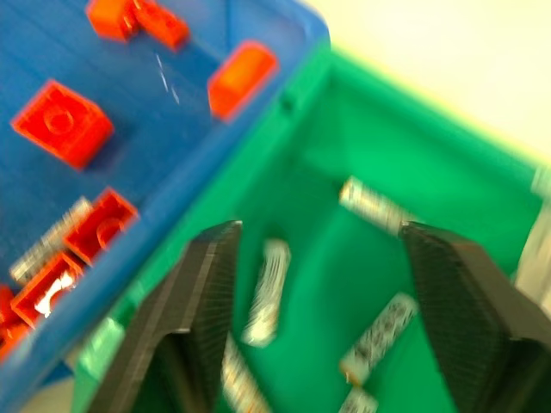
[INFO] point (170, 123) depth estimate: 8 in.
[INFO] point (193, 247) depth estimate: 3 in.
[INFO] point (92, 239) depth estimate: 6 in.
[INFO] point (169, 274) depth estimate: 3 in.
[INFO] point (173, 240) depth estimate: 4 in.
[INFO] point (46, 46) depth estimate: 8 in.
